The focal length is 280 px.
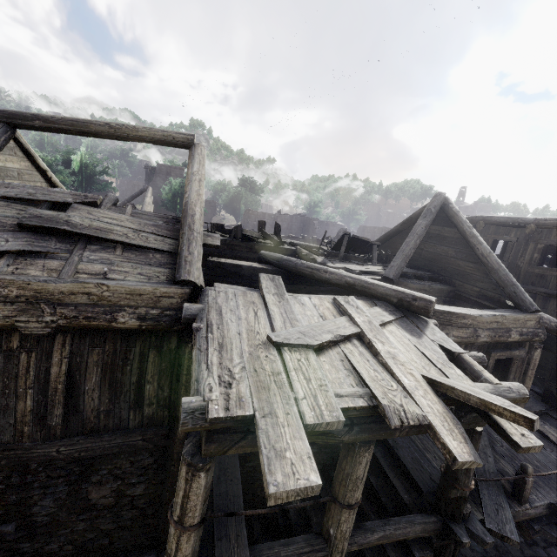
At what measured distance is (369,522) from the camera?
466cm

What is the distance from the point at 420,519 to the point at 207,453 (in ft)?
14.1

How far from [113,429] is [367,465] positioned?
4.53m

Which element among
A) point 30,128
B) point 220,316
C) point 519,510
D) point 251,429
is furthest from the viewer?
point 30,128

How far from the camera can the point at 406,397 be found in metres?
3.54

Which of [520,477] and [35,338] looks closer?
[35,338]

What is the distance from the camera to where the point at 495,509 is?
5215 mm

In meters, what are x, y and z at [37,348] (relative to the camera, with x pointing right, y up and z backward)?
(-3.91, -1.14, -4.53)

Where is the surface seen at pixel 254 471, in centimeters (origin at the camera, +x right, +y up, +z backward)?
(-54, -436, -630)

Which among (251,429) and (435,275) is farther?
(435,275)

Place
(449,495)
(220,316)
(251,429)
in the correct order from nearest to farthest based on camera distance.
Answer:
(251,429) → (220,316) → (449,495)

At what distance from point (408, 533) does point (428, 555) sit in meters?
0.62

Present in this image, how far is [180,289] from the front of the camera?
4.88 metres

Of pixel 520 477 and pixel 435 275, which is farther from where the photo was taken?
pixel 435 275

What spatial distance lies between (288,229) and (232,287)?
43.7 metres

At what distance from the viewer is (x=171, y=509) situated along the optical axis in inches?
139

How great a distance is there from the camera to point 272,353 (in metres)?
3.80

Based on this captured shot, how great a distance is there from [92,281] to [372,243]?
918 cm

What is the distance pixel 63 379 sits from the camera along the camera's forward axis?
4680mm

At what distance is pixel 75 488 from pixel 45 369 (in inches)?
98.9

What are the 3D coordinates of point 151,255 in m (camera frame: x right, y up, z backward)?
(-2.46, 0.45, -5.42)

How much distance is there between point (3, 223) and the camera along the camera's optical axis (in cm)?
493

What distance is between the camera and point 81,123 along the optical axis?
736 cm
